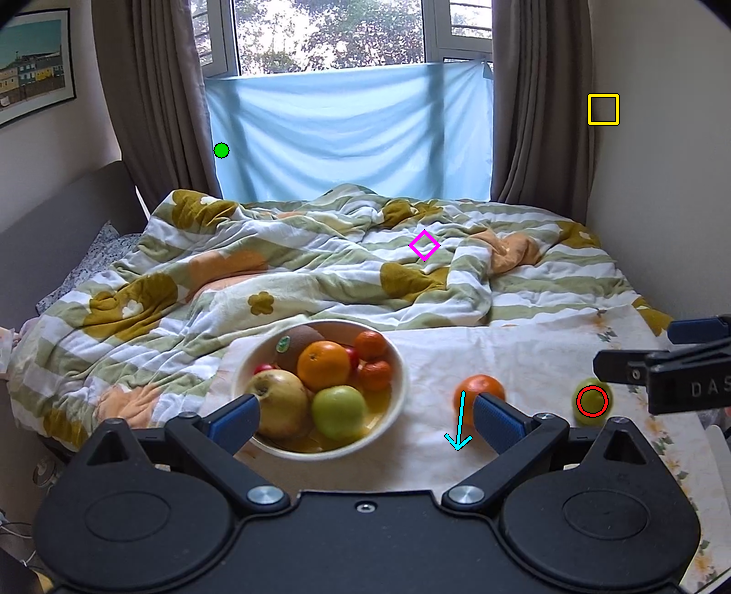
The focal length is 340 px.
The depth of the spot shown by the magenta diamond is 38.8 inches.
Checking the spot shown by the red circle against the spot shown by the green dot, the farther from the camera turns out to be the spot shown by the green dot.
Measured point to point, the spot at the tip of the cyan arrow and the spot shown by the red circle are 6.0 inches apart.
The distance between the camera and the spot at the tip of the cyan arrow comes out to 12.2 inches.
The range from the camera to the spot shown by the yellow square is 34.4 inches.
